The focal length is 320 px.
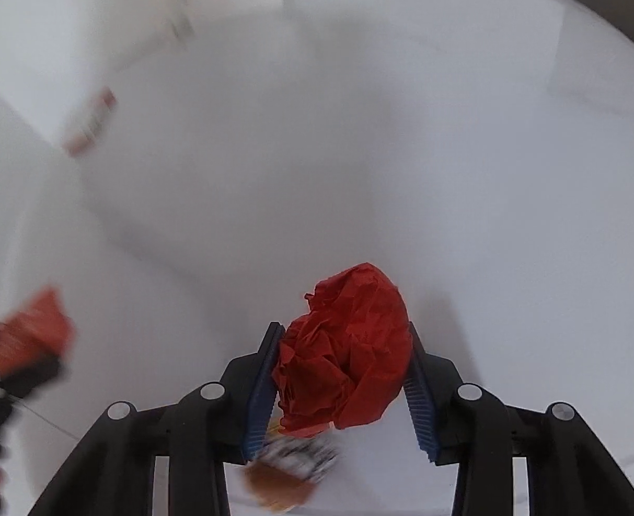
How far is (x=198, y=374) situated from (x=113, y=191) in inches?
11.10

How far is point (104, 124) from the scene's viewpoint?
464 mm

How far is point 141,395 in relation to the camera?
23.8 cm

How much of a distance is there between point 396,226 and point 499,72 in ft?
0.75

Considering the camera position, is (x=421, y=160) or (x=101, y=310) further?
(x=101, y=310)

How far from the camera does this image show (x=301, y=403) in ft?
0.30

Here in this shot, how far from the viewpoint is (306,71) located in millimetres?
341

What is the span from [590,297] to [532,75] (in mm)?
252

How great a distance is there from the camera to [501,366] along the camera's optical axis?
0.18 meters

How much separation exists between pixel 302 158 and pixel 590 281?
26.6cm

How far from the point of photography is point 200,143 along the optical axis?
33.9cm

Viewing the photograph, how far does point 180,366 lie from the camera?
23.9 centimetres

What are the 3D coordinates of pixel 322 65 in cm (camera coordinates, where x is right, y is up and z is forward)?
(0.3, 23.1, 33.9)

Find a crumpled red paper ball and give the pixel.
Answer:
(346,351)

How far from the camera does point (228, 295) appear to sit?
25.2 cm

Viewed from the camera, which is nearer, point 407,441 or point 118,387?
point 407,441

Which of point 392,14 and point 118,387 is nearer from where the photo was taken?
point 118,387

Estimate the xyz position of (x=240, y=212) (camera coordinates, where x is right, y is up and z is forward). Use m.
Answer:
(-0.069, 0.040, 0.281)
